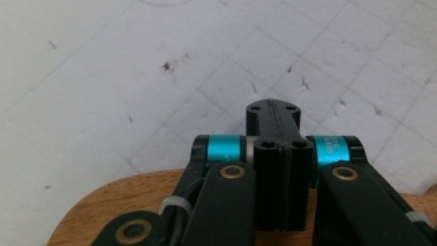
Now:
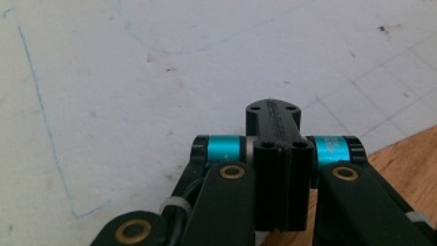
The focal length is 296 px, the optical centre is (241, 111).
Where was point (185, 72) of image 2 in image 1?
out of view
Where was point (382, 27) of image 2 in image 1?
[167, 64]
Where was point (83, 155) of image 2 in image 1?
out of view
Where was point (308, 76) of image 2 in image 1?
[77, 168]
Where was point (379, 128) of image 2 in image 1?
hidden
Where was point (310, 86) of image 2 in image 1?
[79, 183]
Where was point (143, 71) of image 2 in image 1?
out of view
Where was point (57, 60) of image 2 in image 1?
out of view
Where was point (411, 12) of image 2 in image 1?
[203, 30]
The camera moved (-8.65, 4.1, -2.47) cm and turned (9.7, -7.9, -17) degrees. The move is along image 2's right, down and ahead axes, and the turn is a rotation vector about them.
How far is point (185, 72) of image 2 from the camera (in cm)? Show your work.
Same point in image 1: out of view, so can't triangulate
Depth ≈ 14.6 cm
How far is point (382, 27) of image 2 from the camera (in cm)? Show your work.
Same point in image 1: (167, 64)
Lens distortion: small
Corrected for the turn = (167, 64) rotated by (-9.7, 7.9, 17) degrees = (219, 101)
Parallax in x = 219 - 382 = -163 px
Pixels from centre = 219 - 241 = -22 px
Depth = (focal length · move right - pixels from centre · move ahead) / parallax = (296 · (-8.65) - (-22) · (-2.47)) / (-163) = (-2560.4 - 54.34) / (-163) = -2614.74 / (-163) = 16.0 cm
